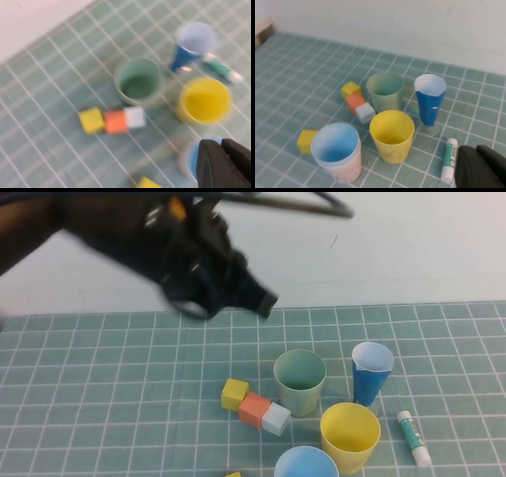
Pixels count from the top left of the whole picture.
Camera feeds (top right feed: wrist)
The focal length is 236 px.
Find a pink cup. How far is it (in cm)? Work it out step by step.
Position in the image: (348, 169)
Edge pixels: (336, 122), (336, 180)
Span in pixels = 180 - 122 = 58 px
Physical span ≈ 10.2 cm
Distance = focal length · physical span / span in pixels = 236 · 10.2 / 58 = 41.5 cm
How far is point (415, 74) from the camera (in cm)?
64.6
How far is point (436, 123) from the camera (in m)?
0.524
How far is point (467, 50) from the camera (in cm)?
61.3
